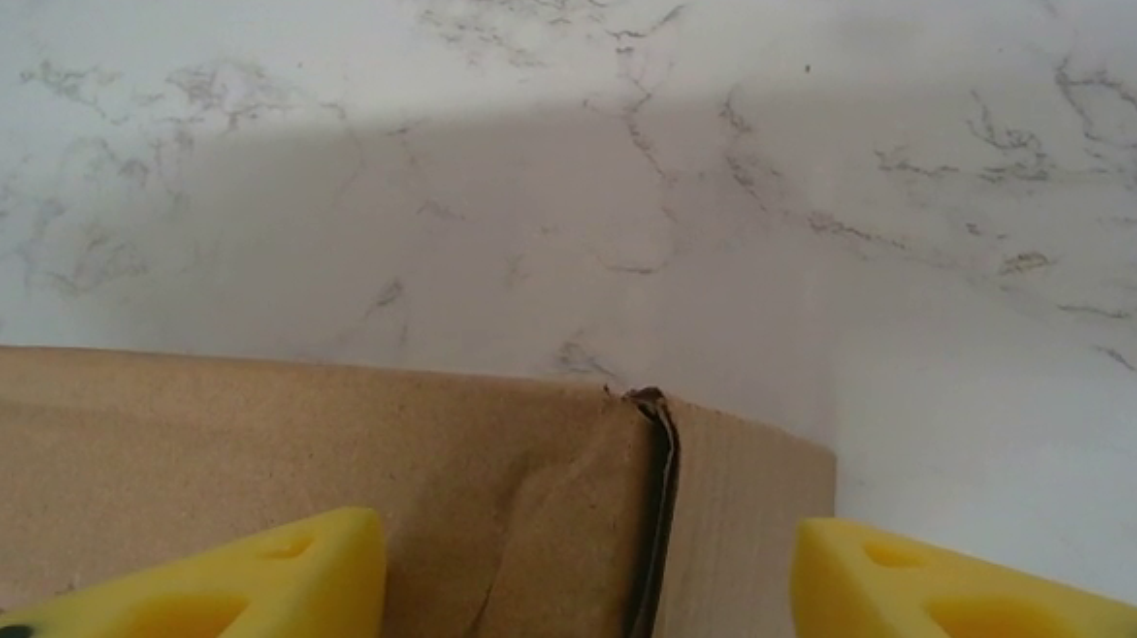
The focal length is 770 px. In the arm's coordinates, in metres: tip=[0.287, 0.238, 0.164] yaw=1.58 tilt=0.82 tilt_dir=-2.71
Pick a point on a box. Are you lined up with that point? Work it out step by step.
Box: pixel (592, 536)
Where the gripper would land if lowered straight down: (590, 554)
Error right in the image ≈ 0.004 m
Error up in the image ≈ 0.003 m
Image right, in the arm's axes = (cos(yaw), sin(yaw)) = (cos(1.58), sin(1.58)) = (-0.009, 1.000)
Image up, in the arm's axes = (-sin(yaw), cos(yaw)) = (-1.000, -0.009)
Move = error right × image right + error up × image up = 0.004 × (-0.009, 1.000) + 0.003 × (-1.000, -0.009) = (-0.003, 0.004) m
Goal = tip + move = (0.287, 0.238) + (-0.003, 0.004) = (0.284, 0.242) m
Distance to move = √((-0.003)² + 0.004²) = 0.005 m
Lined up (within 0.02 m)? 0.005 < 0.02, so yes
